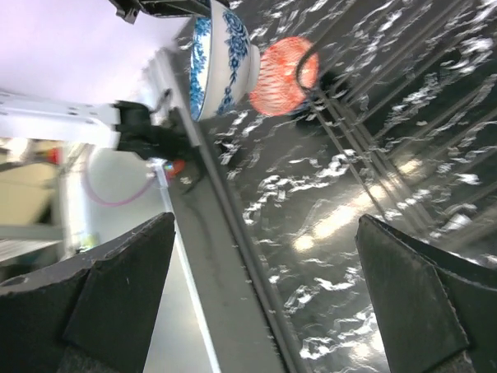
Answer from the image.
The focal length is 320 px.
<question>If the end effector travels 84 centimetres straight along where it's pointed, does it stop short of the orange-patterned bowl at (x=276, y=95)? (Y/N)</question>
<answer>N</answer>
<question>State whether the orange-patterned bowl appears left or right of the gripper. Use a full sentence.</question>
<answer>The orange-patterned bowl lies to the gripper's right.</answer>
